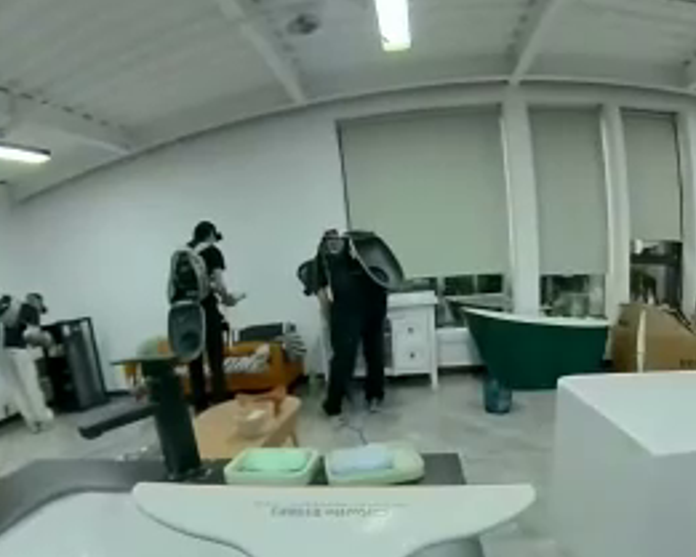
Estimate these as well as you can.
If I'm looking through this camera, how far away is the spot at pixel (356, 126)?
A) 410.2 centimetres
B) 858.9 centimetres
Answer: A) 410.2 centimetres
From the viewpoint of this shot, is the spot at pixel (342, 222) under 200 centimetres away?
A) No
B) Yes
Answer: A) No
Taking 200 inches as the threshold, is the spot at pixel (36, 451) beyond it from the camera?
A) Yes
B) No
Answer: B) No
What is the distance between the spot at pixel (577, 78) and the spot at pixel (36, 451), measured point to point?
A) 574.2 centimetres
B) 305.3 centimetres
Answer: A) 574.2 centimetres
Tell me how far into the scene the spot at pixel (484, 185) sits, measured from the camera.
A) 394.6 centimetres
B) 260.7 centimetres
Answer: A) 394.6 centimetres
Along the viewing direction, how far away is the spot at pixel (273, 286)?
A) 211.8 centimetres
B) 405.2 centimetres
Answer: B) 405.2 centimetres
